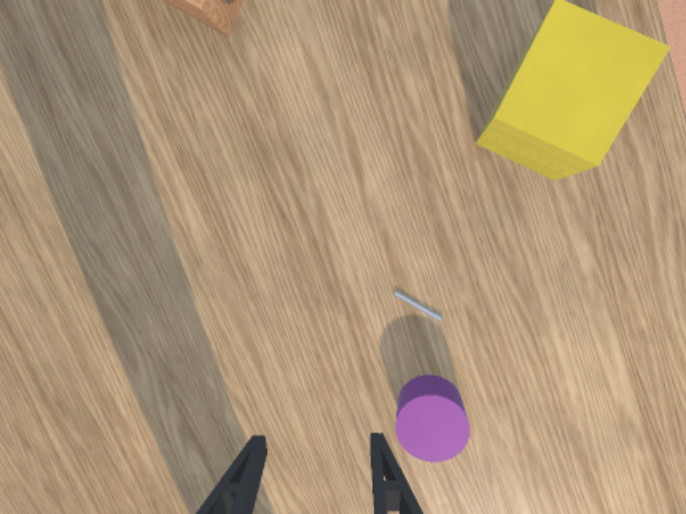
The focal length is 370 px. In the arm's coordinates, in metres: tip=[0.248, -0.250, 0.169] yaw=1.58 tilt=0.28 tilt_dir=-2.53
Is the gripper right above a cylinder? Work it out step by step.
Cylinder: pixel (432, 419)
Where the gripper would land: (371, 322)
Error right in the picture ≈ 0.039 m
Error up in the picture ≈ -0.050 m
Picture right, in the arm's axes = (cos(yaw), sin(yaw)) = (cos(1.58), sin(1.58)) = (-0.009, 1.000)
Picture up, in the arm's axes = (-sin(yaw), cos(yaw)) = (-1.000, -0.009)
Move = error right * picture right + error up * picture up = 0.039 * (-0.009, 1.000) + (-0.050) * (-1.000, -0.009) = (0.050, 0.039) m
New position = tip + move = (0.248, -0.250) + (0.050, 0.039) = (0.298, -0.211) m
Length of the move = sqrt(0.050^2 + 0.039^2) = 0.063 m
Lined up (within 0.02 m)? 0.063 >= 0.02, so no
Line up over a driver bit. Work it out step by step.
Driver bit: pixel (417, 306)
Where the gripper would land: (371, 322)
Error right in the picture ≈ 0.030 m
Error up in the picture ≈ 0.013 m
Picture right, in the arm's axes = (cos(yaw), sin(yaw)) = (cos(1.58), sin(1.58)) = (-0.009, 1.000)
Picture up, in the arm's axes = (-sin(yaw), cos(yaw)) = (-1.000, -0.009)
Move = error right * picture right + error up * picture up = 0.030 * (-0.009, 1.000) + 0.013 * (-1.000, -0.009) = (-0.013, 0.030) m
New position = tip + move = (0.248, -0.250) + (-0.013, 0.030) = (0.235, -0.220) m
Length of the move = sqrt((-0.013)^2 + 0.030^2) = 0.033 m
Already lined up (within 0.02 m)? 0.033 >= 0.02, so no
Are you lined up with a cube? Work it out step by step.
Cube: pixel (570, 93)
Where the gripper would land: (371, 322)
Error right in the picture ≈ 0.093 m
Error up in the picture ≈ 0.117 m
Picture right, in the arm's axes = (cos(yaw), sin(yaw)) = (cos(1.58), sin(1.58)) = (-0.009, 1.000)
Picture up, in the arm's axes = (-sin(yaw), cos(yaw)) = (-1.000, -0.009)
Move = error right * picture right + error up * picture up = 0.093 * (-0.009, 1.000) + 0.117 * (-1.000, -0.009) = (-0.118, 0.092) m
New position = tip + move = (0.248, -0.250) + (-0.118, 0.092) = (0.130, -0.158) m
Length of the move = sqrt((-0.118)^2 + 0.092^2) = 0.150 m
Lined up (within 0.02 m)? 0.150 >= 0.02, so no
